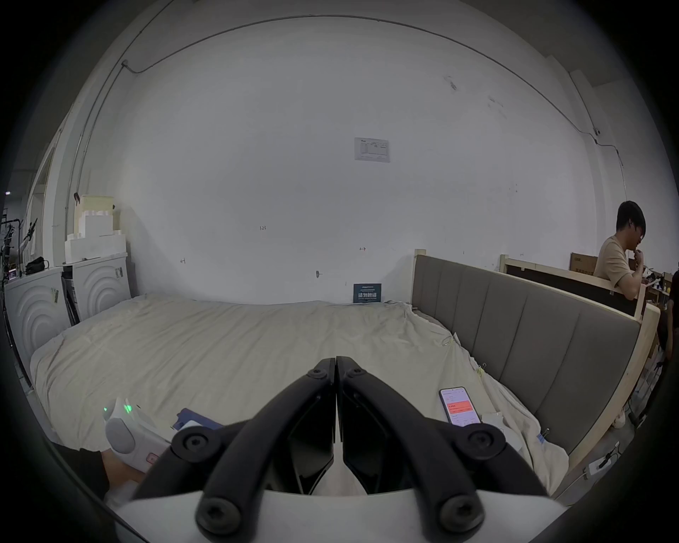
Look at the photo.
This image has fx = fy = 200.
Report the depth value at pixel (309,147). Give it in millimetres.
Approx. 1078 millimetres
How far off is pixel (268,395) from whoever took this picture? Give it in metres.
Approx. 0.440 metres
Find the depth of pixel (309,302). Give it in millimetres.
Approx. 1196 millimetres
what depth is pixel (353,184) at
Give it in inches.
Approx. 44.8 inches
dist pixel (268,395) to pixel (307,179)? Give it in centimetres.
Approx. 110.6 centimetres
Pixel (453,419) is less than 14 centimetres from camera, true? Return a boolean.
False
